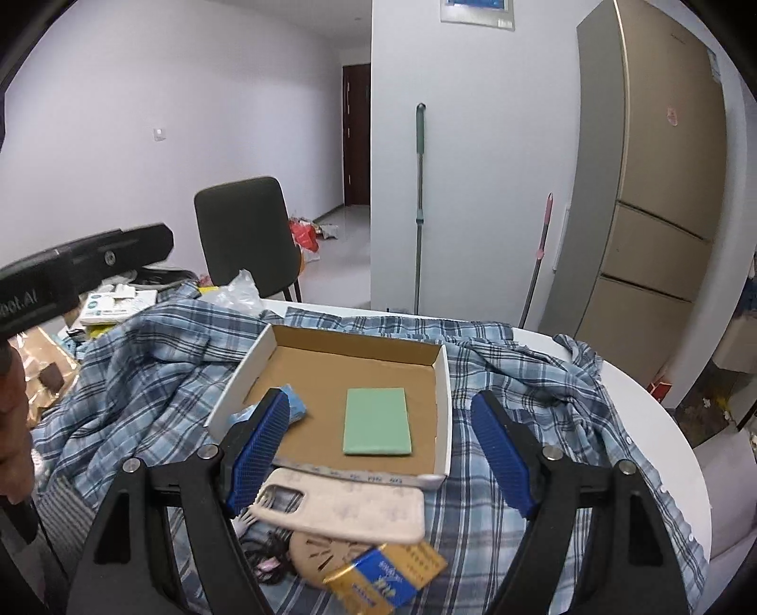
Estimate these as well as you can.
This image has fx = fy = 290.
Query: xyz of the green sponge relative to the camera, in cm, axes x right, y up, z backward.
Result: 0.0, -12.1, -29.7
